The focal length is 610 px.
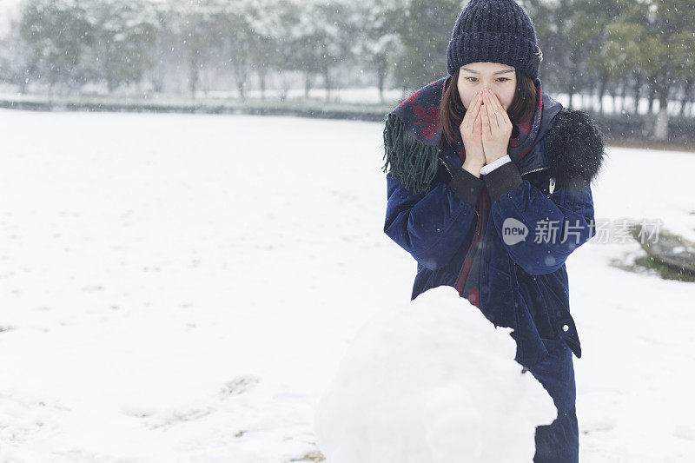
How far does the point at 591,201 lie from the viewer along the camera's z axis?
170cm

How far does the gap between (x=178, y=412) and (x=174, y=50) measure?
4180 cm

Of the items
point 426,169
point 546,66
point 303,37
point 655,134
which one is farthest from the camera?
point 303,37

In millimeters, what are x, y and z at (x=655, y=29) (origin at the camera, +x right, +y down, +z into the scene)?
(9301, -6087, 18484)

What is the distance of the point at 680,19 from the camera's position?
18.2 m

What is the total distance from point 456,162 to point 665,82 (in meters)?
20.6

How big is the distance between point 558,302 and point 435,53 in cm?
2300

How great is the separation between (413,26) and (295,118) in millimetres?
7204

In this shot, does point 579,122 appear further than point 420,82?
No

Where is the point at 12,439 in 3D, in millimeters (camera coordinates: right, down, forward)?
(-1732, 1074, 3166)

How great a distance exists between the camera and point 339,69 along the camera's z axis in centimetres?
4297

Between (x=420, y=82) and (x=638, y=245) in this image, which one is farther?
(x=420, y=82)

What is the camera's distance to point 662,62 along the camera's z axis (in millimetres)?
17844

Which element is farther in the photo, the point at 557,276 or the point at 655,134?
the point at 655,134

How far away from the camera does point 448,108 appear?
1718 mm

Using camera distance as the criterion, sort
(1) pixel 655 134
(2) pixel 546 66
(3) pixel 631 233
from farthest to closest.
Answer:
(2) pixel 546 66 > (1) pixel 655 134 > (3) pixel 631 233

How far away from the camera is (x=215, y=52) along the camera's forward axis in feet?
133

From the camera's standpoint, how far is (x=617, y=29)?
18219 millimetres

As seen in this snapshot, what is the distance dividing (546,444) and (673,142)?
2058cm

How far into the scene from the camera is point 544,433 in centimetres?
175

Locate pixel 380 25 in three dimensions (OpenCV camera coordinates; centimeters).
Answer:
(158, -970, 2883)

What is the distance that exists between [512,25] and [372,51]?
29514 mm

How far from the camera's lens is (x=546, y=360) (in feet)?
5.75
